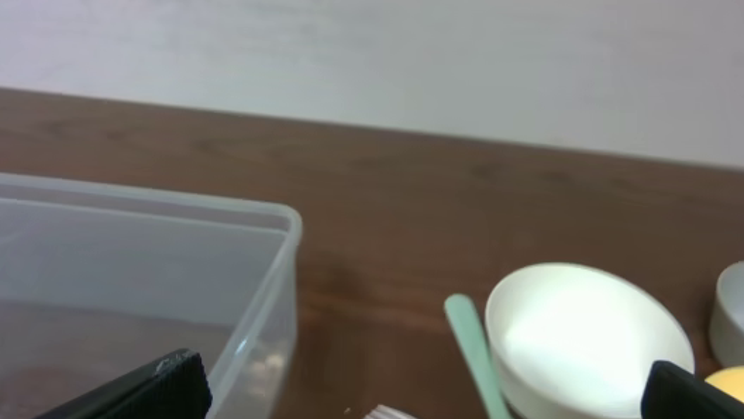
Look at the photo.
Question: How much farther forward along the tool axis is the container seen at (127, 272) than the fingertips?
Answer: 19.3 cm.

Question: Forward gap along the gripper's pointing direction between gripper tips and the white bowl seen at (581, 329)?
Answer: 19.4 cm.

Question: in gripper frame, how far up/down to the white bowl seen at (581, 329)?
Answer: 13.0 cm down.

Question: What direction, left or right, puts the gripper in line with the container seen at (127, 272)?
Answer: Left.

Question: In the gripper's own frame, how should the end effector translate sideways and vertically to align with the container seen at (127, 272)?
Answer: 19.8 cm to the left, then 8.4 cm down.

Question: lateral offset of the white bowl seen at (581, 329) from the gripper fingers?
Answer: 11.4 cm to the right.

